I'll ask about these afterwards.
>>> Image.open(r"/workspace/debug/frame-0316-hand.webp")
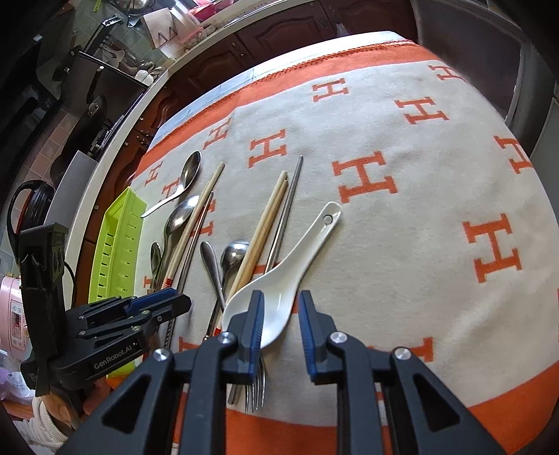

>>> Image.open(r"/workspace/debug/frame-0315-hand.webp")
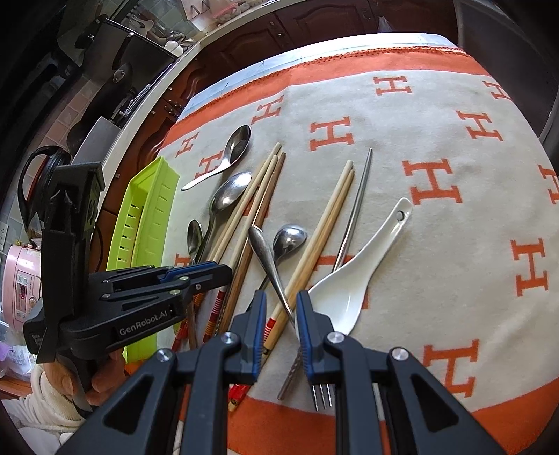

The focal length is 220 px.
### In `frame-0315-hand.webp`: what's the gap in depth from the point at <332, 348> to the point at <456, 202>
2.0 inches

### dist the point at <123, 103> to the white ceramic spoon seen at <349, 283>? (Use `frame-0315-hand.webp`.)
39.6 inches

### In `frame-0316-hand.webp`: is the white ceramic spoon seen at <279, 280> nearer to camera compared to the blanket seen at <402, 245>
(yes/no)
no

